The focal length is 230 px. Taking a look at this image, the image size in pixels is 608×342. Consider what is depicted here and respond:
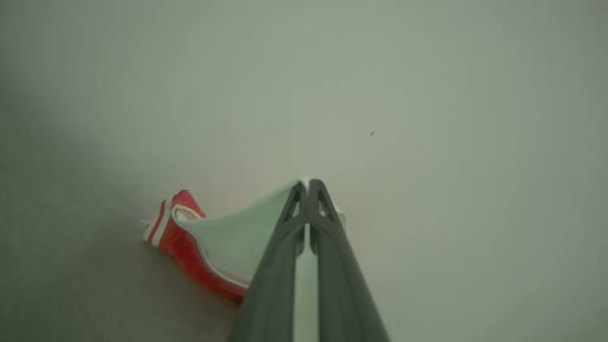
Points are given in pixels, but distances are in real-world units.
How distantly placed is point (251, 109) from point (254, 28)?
0.322 feet

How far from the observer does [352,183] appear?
0.375 meters

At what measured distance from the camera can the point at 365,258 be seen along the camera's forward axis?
429 mm

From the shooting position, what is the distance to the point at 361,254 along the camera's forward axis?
0.424 meters

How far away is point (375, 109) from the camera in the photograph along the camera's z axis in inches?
13.48

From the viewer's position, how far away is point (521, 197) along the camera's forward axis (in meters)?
0.421

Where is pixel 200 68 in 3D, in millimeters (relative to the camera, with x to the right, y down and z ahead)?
(-132, -140, 284)

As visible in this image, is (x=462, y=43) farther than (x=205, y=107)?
Yes

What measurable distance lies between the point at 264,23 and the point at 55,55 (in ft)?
0.829

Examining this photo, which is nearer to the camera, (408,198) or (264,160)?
(264,160)

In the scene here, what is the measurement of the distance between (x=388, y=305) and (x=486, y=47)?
496 millimetres

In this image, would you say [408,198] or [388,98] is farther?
[408,198]

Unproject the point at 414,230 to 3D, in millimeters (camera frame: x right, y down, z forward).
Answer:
(208, 96, 432)

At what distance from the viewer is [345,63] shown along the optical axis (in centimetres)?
31.4

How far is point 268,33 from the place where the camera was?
286 millimetres

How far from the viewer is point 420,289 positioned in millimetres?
452

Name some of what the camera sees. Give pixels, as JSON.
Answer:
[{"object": "garment", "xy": [223, 237]}, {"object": "red band", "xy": [183, 242]}]

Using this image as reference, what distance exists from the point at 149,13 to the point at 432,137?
0.430 m
